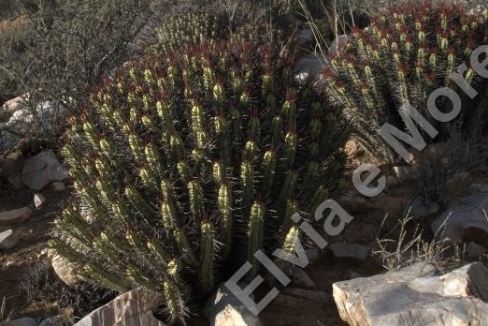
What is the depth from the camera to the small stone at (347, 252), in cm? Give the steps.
Edge pixels: (328, 247), (370, 253)
Physical size across the line of sight ~ 26.7 cm
Apparent size = sqrt((370 - 328)**2 + (253 - 247)**2) = 42 px
Focal length ~ 560 px
Distance from the camera = focal length * physical size / apparent size = 560 * 26.7 / 42 = 356.0 cm
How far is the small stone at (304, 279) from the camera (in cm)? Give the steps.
Edge pixels: (292, 267), (310, 289)
Physical size across the line of sight ~ 16.9 cm
Apparent size = sqrt((310 - 292)**2 + (289 - 267)**2) = 28 px
Distance from the camera = focal length * physical size / apparent size = 560 * 16.9 / 28 = 338.0 cm
